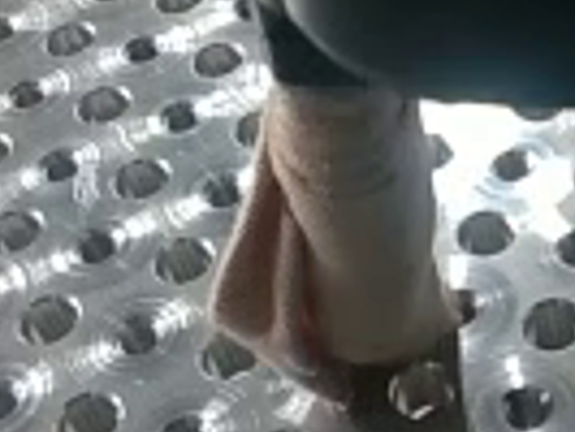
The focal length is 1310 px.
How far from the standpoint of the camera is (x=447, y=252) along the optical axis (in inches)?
7.44

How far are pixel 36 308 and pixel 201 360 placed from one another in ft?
0.093

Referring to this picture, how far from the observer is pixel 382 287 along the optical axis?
15.4cm

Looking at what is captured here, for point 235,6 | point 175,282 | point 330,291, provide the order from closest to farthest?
point 330,291
point 175,282
point 235,6

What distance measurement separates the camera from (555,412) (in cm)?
16.6

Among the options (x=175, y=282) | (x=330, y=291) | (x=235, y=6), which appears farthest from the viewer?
(x=235, y=6)

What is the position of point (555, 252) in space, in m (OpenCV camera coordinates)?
(0.038, 0.005, 0.184)

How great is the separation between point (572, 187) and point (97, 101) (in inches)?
3.30

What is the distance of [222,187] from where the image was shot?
21.0cm

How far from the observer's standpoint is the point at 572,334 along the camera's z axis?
0.175 meters

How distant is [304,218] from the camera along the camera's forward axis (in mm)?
146

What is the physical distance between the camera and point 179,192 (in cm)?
21.0

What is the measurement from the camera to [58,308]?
0.200m

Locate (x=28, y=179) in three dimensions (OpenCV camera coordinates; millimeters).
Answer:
(-40, -6, 220)

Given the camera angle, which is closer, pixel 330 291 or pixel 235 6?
pixel 330 291

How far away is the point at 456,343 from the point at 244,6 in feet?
0.287

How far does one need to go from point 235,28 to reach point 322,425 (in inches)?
3.42

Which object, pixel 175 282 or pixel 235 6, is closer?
pixel 175 282

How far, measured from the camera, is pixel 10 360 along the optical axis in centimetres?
19.4

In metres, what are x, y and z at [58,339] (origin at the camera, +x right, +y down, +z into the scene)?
(-0.032, 0.018, 0.196)

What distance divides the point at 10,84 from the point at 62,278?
48 millimetres
